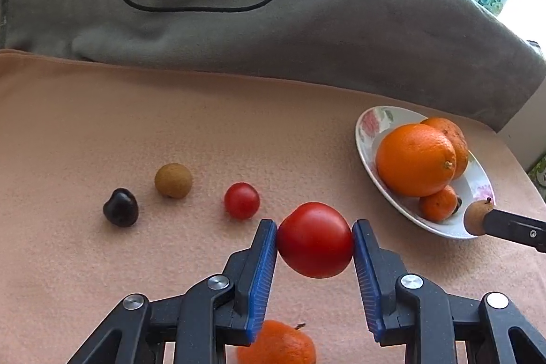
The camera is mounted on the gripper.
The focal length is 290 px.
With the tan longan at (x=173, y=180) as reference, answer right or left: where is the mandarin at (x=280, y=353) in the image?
right
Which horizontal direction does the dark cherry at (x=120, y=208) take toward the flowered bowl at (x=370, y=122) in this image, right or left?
right
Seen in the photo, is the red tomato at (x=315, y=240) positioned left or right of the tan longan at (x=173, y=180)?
right
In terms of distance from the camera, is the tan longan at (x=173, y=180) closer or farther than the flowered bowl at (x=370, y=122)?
closer
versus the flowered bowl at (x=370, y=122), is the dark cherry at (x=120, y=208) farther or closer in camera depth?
closer
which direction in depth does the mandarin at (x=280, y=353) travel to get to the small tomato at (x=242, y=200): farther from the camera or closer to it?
farther
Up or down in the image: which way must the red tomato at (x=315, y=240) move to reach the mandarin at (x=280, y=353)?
down
